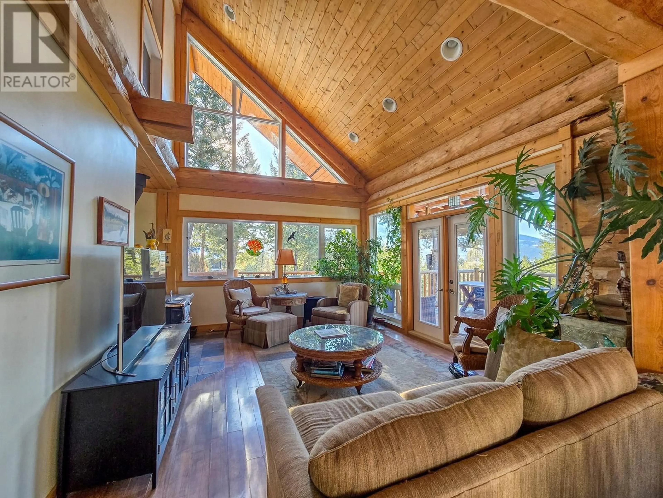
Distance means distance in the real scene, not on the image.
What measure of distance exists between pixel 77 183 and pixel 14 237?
0.70 meters

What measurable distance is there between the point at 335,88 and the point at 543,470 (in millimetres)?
4674

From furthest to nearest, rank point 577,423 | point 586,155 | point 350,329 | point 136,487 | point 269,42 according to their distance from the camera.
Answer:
point 269,42 > point 350,329 > point 586,155 > point 136,487 > point 577,423

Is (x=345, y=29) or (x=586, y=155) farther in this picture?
(x=345, y=29)

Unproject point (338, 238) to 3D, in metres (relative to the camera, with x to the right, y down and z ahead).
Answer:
(0.15, -0.21, 5.51)

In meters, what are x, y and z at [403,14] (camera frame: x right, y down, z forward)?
(0.75, -2.45, 2.83)

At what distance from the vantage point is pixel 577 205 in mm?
2373

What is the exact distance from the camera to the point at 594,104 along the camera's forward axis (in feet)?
7.48

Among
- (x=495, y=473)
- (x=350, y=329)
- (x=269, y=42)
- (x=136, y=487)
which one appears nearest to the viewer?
(x=495, y=473)

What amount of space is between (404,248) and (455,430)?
4.22 meters

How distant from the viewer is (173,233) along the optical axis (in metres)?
4.67

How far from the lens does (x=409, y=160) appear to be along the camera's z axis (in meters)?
4.56

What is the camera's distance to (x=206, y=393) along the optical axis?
2635 mm

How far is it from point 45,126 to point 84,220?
0.64m

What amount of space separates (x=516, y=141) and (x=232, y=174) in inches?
173

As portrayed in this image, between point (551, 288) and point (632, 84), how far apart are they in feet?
5.19

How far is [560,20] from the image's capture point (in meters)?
1.31

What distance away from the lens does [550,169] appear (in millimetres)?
2789

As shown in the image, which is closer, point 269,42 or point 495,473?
point 495,473

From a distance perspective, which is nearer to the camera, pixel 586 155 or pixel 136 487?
pixel 136 487

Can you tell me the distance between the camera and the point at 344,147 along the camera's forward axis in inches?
212

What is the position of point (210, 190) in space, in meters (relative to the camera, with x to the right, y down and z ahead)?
(-2.20, -1.07, 4.92)

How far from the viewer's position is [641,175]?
4.91ft
